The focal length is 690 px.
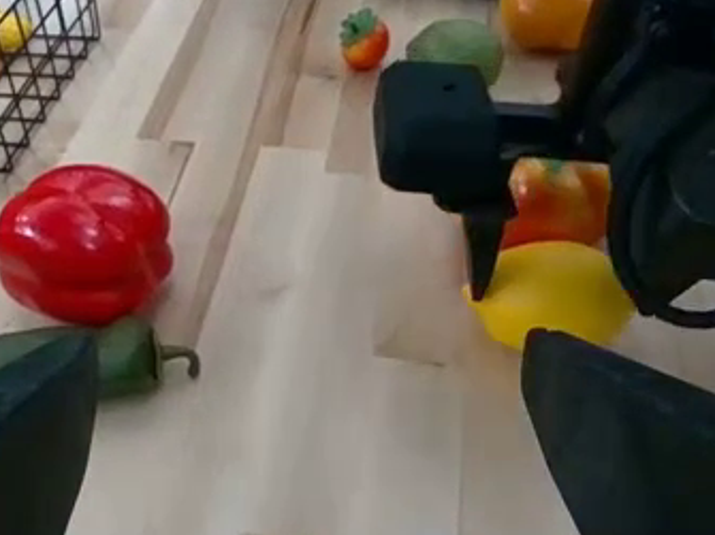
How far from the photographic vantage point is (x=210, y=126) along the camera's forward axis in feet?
1.48

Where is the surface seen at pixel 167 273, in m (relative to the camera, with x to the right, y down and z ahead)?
(-0.100, 0.003, 0.352)

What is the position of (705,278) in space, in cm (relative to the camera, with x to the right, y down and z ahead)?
(10.3, 0.3, 22.5)

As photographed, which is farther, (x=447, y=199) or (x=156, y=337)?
(x=156, y=337)

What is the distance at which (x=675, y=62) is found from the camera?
0.741ft

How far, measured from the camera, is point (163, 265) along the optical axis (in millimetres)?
345

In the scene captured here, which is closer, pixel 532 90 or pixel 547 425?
pixel 547 425

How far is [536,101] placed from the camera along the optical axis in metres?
0.46

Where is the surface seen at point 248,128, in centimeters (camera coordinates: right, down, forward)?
(-7.3, -9.2, 45.0)

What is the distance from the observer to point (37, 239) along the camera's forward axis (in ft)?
1.00

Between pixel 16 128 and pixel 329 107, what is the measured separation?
0.726 ft

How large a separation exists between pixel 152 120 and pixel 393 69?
247mm

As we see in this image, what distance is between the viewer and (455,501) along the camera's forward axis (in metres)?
0.30

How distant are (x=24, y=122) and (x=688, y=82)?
41.2 centimetres

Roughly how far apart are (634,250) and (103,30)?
45.7 cm

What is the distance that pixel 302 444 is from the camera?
0.32 m

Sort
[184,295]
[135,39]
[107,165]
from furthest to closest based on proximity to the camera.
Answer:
[135,39]
[107,165]
[184,295]

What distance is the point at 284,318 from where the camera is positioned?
14.09 inches

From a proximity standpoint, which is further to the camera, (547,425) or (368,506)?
(368,506)

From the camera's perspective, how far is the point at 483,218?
274 millimetres

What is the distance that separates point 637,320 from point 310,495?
0.18 meters

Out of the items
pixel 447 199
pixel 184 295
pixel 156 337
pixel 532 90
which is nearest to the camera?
pixel 447 199

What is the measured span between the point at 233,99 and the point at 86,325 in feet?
0.69
